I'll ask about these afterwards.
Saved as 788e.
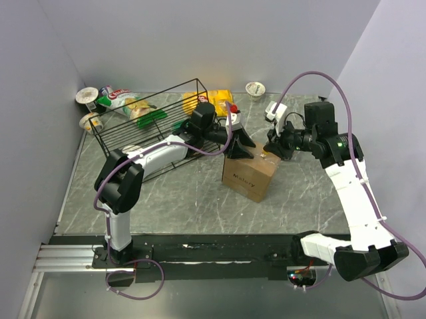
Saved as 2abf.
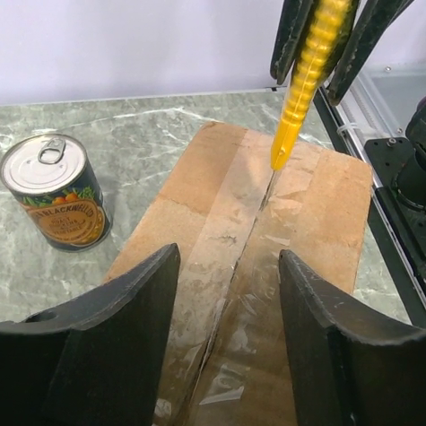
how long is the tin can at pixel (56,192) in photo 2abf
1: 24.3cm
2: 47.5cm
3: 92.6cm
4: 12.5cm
4: 12.5cm
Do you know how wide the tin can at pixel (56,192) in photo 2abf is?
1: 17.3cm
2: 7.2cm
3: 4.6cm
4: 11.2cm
2: 7.2cm
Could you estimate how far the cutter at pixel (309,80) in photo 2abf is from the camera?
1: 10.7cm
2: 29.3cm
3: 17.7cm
1: 10.7cm
